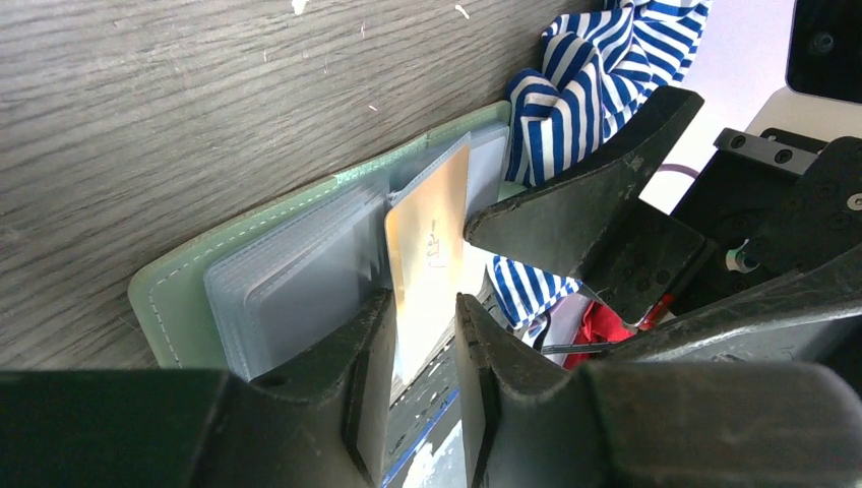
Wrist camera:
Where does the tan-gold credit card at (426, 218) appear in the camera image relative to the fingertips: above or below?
above
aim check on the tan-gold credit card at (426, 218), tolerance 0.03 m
yes
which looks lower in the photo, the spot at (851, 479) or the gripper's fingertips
the spot at (851, 479)
